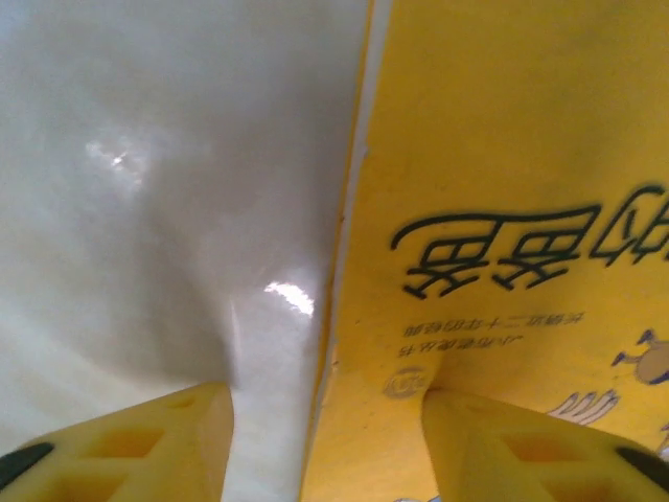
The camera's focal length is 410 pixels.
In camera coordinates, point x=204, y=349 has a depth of 0.093 m.
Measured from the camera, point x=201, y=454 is 0.073 m away.
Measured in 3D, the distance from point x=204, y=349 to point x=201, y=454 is 0.025 m.
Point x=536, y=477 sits 0.058 m from the camera.
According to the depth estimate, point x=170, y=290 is 0.085 m from the camera.
